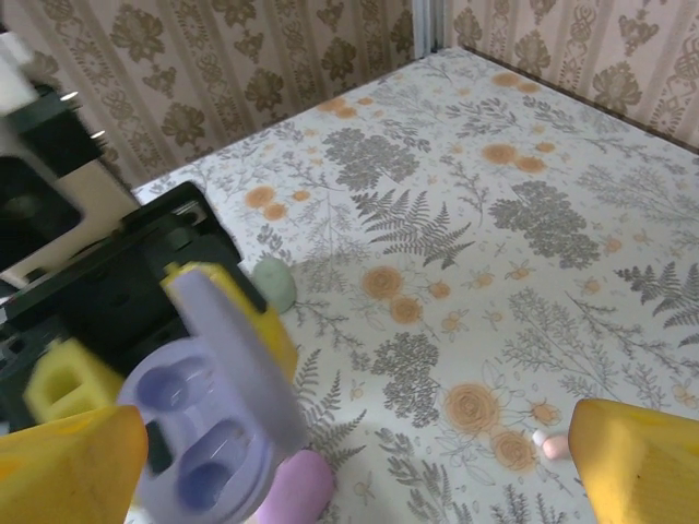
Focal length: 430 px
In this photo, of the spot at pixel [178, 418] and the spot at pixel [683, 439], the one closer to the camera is the spot at pixel [683, 439].
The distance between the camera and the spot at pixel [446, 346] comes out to 37.2 centimeters.
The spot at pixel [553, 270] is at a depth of 40.6 centimeters.
